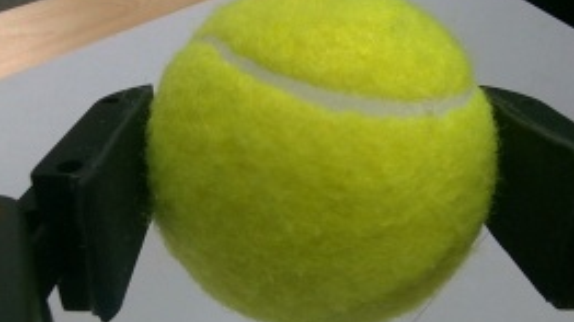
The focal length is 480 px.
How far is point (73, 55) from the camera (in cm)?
35.4
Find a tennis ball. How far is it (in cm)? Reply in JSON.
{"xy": [323, 132], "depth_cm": 7.6}
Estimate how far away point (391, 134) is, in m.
0.077
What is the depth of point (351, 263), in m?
0.081
